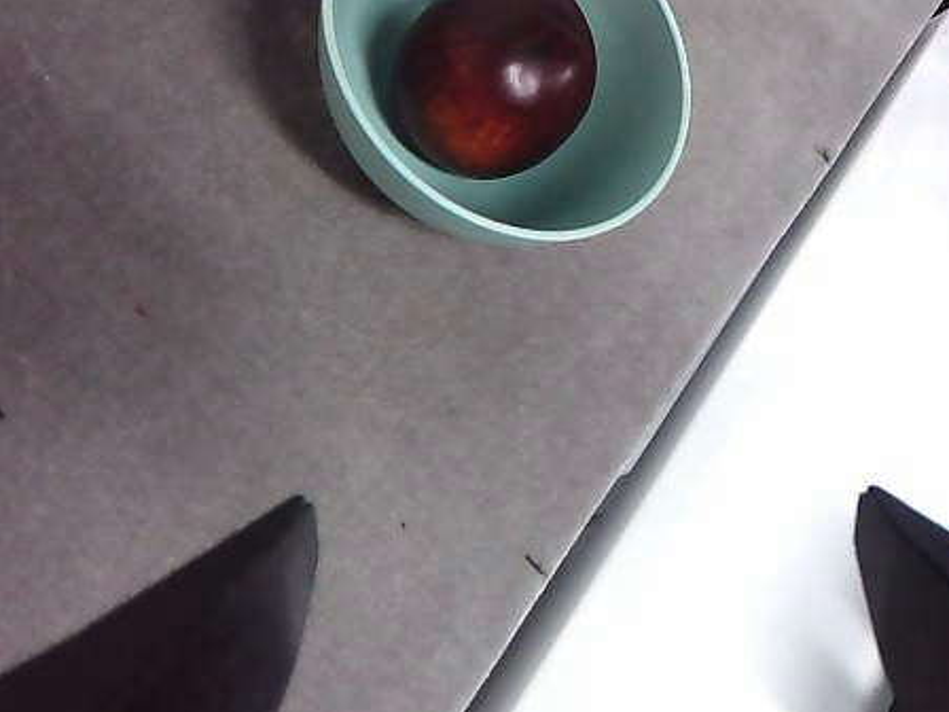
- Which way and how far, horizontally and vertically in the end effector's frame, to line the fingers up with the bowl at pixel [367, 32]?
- To line the gripper up with the bowl at pixel [367, 32] in its own frame, it should move 0.074 m to the left and 0.039 m up.
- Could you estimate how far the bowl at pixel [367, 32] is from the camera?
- Somewhere near 0.313 m.
